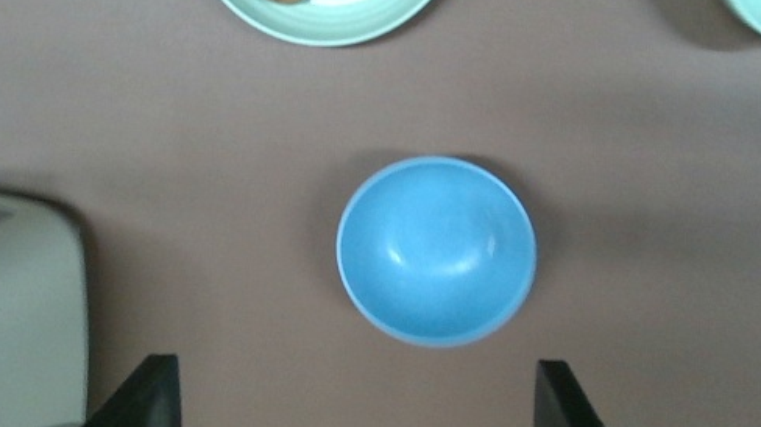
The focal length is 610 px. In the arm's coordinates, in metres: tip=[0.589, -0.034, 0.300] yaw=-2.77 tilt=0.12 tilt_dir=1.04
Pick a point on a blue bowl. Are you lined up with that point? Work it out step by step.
Blue bowl: at (434, 239)
Going straight down, the gripper lands at: (417, 187)
Offset right in the picture ≈ 0.012 m
Offset up in the picture ≈ -0.042 m
Picture right, in the arm's axes = (cos(yaw), sin(yaw)) = (cos(-2.77), sin(-2.77)) = (-0.932, -0.363)
Picture up, in the arm's axes = (-sin(yaw), cos(yaw)) = (0.363, -0.932)
Move = offset right × picture right + offset up × picture up = 0.012 × (-0.932, -0.363) + (-0.042) × (0.363, -0.932) = (-0.026, 0.035) m
New position = tip + move = (0.589, -0.034) + (-0.026, 0.035) = (0.563, 0.001) m
Length of the move = √((-0.026)² + 0.035²) = 0.044 m
Lined up (within 0.02 m)? 0.044 ≥ 0.02, so no
